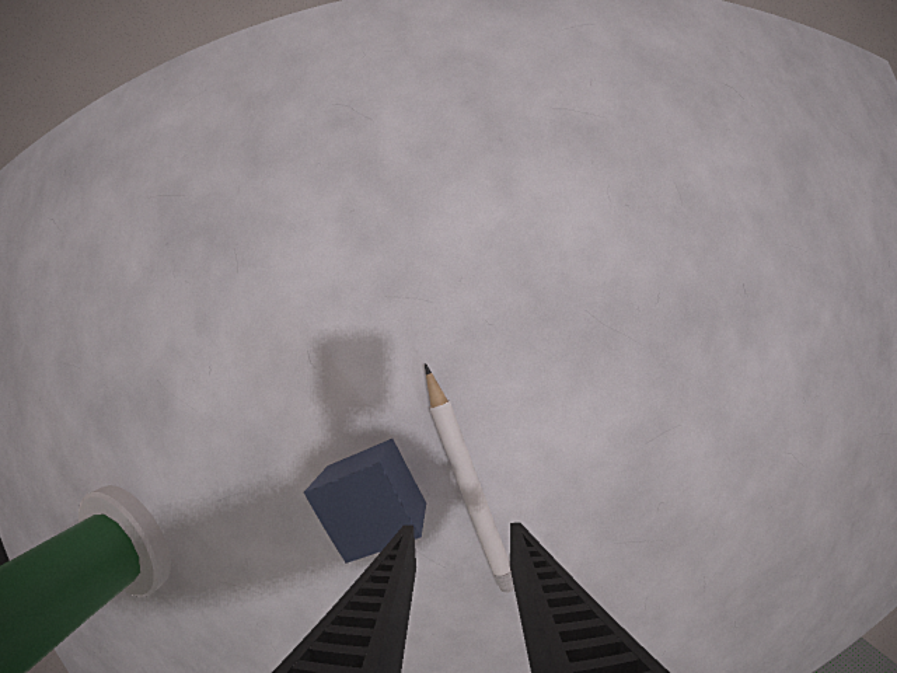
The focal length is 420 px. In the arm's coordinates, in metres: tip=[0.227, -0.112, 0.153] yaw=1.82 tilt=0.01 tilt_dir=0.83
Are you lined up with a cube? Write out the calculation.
Cube: pixel (366, 501)
Where the gripper would land: (459, 459)
Error right in the picture ≈ -0.044 m
Error up in the picture ≈ -0.011 m
Picture right, in the arm's axes = (cos(yaw), sin(yaw)) = (cos(1.82), sin(1.82)) = (-0.247, 0.969)
Picture up, in the arm's axes = (-sin(yaw), cos(yaw)) = (-0.969, -0.247)
Move = error right × picture right + error up × picture up = -0.044 × (-0.247, 0.969) + (-0.011) × (-0.969, -0.247) = (0.022, -0.040) m
New position = tip + move = (0.227, -0.112) + (0.022, -0.040) = (0.249, -0.152) m
Distance to move = √(0.022² + (-0.040)²) = 0.046 m
Lined up (within 0.02 m)? 0.046 ≥ 0.02, so no
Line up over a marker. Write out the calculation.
Marker: pixel (468, 483)
Where the gripper would land: (459, 459)
Error right in the picture ≈ 0.005 m
Error up in the picture ≈ -0.014 m
Picture right, in the arm's axes = (cos(yaw), sin(yaw)) = (cos(1.82), sin(1.82)) = (-0.247, 0.969)
Picture up, in the arm's axes = (-sin(yaw), cos(yaw)) = (-0.969, -0.247)
Move = error right × picture right + error up × picture up = 0.005 × (-0.247, 0.969) + (-0.014) × (-0.969, -0.247) = (0.012, 0.008) m
New position = tip + move = (0.227, -0.112) + (0.012, 0.008) = (0.239, -0.104) m
Distance to move = √(0.012² + 0.008²) = 0.014 m
Lined up to begin with (within 0.02 m)? 0.014 < 0.02, so yes
